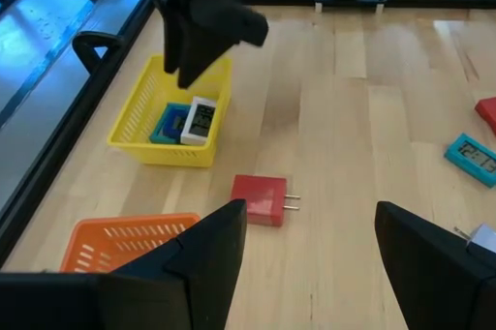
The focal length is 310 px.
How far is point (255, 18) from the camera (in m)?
0.265
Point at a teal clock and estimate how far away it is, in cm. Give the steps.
Location: (480, 160)
Edge pixels: (468, 174), (486, 147)
Size in the image = sqrt((486 - 468)^2 + (174 - 147)^2) = 32 px
Physical size: about 3.7 cm
Depth = focal length * physical size / size in the image = 310 * 3.7 / 32 = 35.8 cm
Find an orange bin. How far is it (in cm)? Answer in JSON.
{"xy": [127, 242], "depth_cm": 30.1}
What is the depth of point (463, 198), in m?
0.340
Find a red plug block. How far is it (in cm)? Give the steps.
Location: (262, 199)
Edge pixels: (263, 224), (267, 176)
Size in the image = sqrt((267 - 263)^2 + (224 - 176)^2) = 48 px
Physical size: about 5.0 cm
Depth = focal length * physical size / size in the image = 310 * 5.0 / 48 = 32.3 cm
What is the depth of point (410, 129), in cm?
39.7
